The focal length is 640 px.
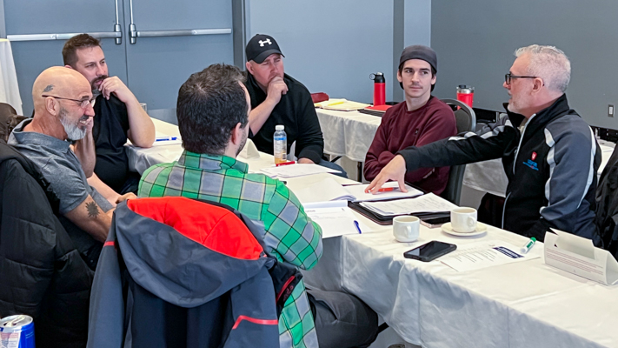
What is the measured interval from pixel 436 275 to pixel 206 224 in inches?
22.7

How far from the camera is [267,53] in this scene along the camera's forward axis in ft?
10.1

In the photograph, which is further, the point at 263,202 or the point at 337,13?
the point at 337,13

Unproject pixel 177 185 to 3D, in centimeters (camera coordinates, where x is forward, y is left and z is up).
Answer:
(152, 31, -3)

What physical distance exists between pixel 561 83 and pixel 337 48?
433 cm

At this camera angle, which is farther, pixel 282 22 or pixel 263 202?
pixel 282 22

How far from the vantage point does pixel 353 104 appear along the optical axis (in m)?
4.70

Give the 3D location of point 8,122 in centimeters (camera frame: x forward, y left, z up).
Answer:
(289, 137, 24)

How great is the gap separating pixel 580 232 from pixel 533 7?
13.1 ft

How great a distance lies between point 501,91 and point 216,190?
16.1 feet

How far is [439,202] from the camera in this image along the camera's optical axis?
211 centimetres

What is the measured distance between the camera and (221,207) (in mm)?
1318

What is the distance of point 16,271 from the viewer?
1.65 meters

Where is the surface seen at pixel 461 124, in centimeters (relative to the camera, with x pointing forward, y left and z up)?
(289, -70, 22)

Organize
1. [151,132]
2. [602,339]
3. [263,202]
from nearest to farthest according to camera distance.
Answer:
[602,339] → [263,202] → [151,132]

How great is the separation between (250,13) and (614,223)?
4563 millimetres

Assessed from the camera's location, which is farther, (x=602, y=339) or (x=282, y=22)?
(x=282, y=22)

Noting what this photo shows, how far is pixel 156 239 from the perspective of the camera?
1284 millimetres

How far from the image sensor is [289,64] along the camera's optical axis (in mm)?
6219

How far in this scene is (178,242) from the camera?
1264 mm

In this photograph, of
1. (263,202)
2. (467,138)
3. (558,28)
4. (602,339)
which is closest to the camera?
(602,339)

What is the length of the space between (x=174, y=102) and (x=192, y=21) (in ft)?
2.49

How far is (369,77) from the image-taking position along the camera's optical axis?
643cm
